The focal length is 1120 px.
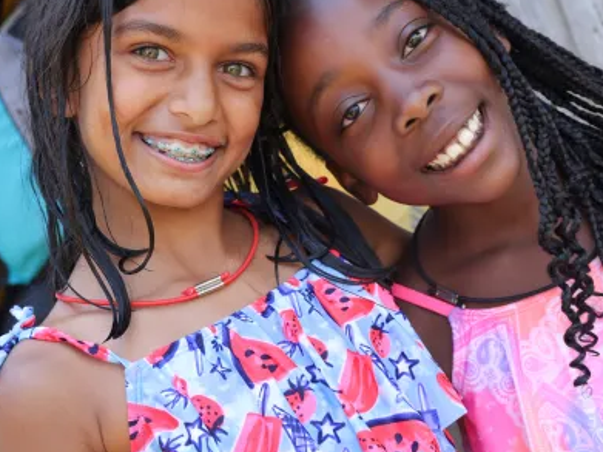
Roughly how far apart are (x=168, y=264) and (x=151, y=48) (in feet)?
0.93

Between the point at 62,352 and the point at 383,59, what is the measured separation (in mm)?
546

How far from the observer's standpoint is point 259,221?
1.62 meters

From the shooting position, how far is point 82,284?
1450 millimetres

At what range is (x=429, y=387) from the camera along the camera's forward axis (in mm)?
1482

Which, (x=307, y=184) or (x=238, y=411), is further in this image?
(x=307, y=184)

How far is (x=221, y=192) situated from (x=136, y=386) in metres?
0.32

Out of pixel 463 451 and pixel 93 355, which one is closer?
pixel 93 355

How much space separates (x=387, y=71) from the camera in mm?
1440

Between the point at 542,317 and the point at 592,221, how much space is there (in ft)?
0.47

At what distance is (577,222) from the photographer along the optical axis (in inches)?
56.0

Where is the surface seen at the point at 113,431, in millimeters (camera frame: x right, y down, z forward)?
(-224, 244, 1332)

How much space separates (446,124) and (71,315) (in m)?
0.53

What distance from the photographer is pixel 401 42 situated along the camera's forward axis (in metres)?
1.45

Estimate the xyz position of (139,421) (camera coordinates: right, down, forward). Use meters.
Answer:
(-0.19, 0.23, 1.32)

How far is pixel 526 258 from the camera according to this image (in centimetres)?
153

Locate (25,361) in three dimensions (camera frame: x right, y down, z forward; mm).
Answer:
(-326, 160, 1323)

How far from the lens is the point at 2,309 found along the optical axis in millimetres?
2262

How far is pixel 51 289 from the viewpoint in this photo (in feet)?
5.06

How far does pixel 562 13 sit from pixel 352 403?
94cm
